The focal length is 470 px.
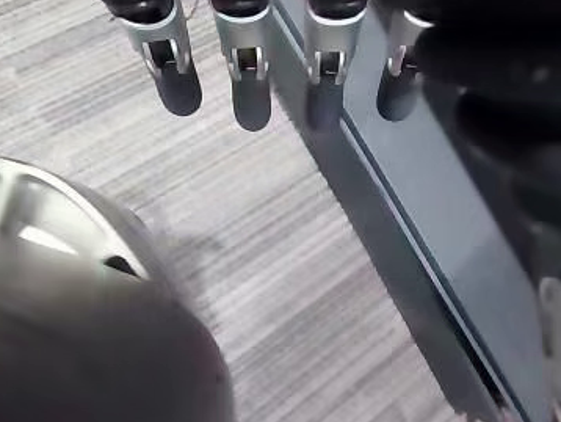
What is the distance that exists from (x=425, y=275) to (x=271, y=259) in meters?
0.199

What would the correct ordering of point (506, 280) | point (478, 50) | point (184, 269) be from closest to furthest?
1. point (478, 50)
2. point (506, 280)
3. point (184, 269)

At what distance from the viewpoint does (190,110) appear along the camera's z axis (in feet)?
0.542

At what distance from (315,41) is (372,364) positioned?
1.850 feet

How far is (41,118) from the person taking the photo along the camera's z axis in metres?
0.578

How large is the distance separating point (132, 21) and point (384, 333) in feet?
1.927

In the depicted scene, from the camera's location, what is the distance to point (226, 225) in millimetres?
610

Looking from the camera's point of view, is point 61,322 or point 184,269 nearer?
point 61,322

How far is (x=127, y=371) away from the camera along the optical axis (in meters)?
0.163

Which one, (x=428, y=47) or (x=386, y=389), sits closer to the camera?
(x=428, y=47)

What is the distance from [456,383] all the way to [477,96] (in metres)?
0.603

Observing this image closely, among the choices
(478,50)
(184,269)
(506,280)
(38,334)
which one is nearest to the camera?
(478,50)

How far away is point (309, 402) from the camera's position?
0.600 meters

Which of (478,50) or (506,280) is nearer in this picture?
(478,50)

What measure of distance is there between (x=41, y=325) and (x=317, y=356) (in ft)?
1.642

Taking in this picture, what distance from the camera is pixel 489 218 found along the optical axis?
1.772 feet

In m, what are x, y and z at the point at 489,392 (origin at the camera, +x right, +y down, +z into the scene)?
(0.243, 0.211, 0.531)

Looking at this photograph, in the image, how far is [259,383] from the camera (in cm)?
59.1

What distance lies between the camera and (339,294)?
0.628 meters

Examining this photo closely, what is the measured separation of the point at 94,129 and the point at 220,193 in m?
0.165

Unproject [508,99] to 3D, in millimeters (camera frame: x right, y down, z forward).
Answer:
(30, -15, 63)

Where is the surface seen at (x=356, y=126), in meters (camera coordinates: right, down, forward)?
(0.082, -0.090, 0.512)

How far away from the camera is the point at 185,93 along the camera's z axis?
0.502 feet
